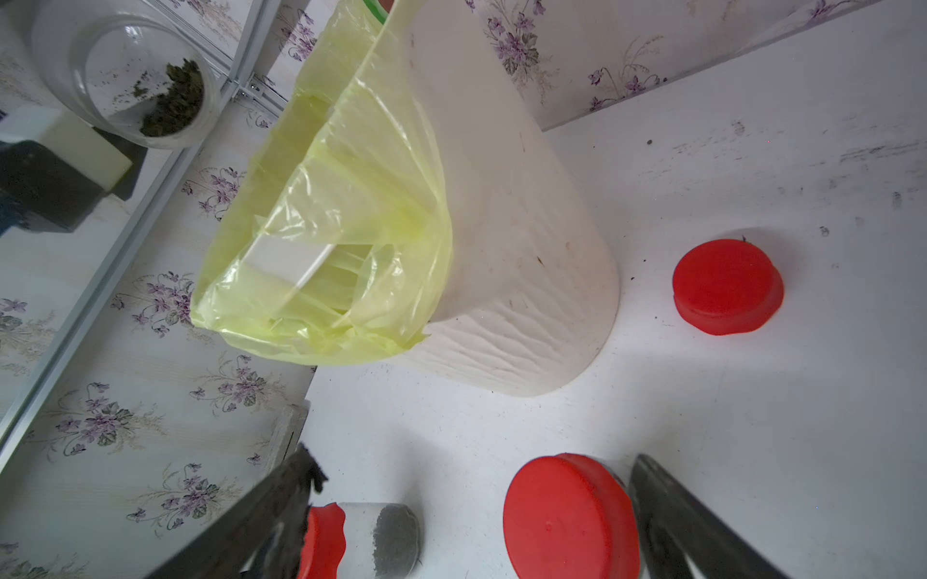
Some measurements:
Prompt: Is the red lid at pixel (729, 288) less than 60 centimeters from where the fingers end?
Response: yes

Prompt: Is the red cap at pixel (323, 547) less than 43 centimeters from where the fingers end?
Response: yes

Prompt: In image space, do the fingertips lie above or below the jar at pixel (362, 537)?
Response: above

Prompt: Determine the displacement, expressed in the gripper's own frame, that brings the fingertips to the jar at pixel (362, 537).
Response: 10.9 centimeters to the left / 27.3 centimeters down / 12.7 centimeters forward

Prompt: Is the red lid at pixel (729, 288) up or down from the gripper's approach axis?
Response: down

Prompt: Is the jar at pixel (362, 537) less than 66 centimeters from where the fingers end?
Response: yes

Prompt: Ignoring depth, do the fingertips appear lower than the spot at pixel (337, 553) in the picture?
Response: no

